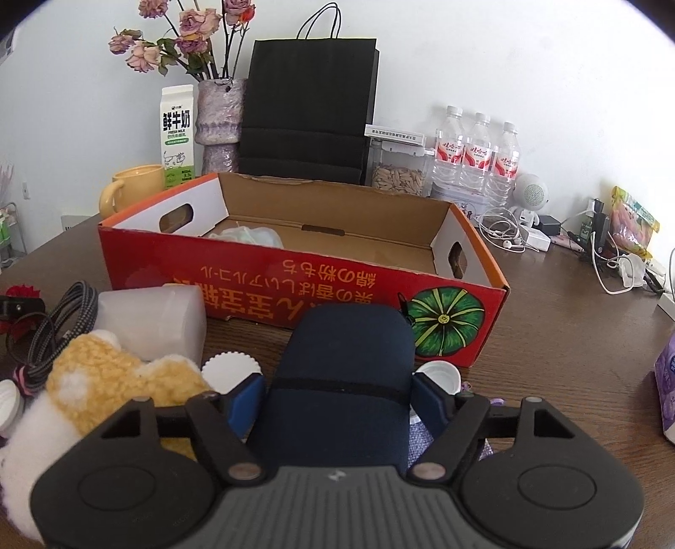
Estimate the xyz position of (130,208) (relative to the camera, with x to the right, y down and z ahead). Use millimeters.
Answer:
(-201, -93, 245)

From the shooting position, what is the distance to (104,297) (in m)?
0.18

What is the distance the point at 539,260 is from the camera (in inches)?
18.04

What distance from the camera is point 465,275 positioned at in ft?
0.85

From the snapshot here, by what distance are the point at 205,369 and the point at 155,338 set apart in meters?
0.04

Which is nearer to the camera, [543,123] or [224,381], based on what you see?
[224,381]

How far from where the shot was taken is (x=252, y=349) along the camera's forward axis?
8.51 inches

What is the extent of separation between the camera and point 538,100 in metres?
0.47

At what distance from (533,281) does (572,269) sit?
0.598 feet

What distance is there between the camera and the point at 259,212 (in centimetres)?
41.9

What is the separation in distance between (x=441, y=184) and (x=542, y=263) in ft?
0.78

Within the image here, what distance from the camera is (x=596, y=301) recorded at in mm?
359

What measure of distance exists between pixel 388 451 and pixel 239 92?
67.4 cm

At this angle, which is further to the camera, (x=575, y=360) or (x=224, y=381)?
(x=575, y=360)

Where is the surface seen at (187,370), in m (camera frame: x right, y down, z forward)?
(-0.064, 0.028, 0.120)

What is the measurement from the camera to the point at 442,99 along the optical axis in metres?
0.53
